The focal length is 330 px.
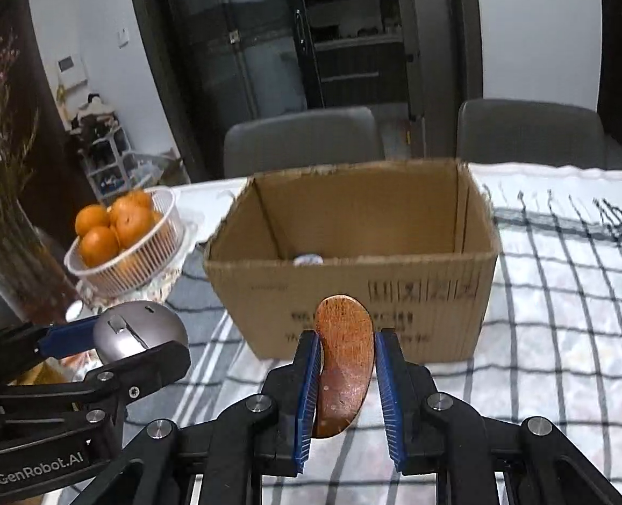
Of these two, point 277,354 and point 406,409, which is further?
point 277,354

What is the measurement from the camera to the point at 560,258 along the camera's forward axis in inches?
14.05

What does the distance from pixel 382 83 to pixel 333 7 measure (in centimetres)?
101.6

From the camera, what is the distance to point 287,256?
437 mm

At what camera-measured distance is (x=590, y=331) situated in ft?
0.88

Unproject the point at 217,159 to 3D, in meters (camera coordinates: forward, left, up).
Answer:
(1.848, 0.554, 0.540)

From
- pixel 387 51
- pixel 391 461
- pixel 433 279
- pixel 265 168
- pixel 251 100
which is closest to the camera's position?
pixel 433 279

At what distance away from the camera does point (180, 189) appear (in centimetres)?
79.8

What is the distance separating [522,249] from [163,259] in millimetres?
570

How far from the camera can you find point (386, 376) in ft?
0.31

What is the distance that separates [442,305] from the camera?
238 mm

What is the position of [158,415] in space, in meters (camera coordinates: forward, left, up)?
(0.325, 0.183, -0.187)

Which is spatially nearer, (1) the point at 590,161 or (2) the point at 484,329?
(2) the point at 484,329

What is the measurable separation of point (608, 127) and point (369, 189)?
3274 mm

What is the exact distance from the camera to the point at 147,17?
121.2 centimetres

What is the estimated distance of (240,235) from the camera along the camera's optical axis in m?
0.34

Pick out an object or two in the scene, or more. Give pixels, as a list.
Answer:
- box (352, 293)

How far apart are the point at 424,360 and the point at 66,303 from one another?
530 millimetres
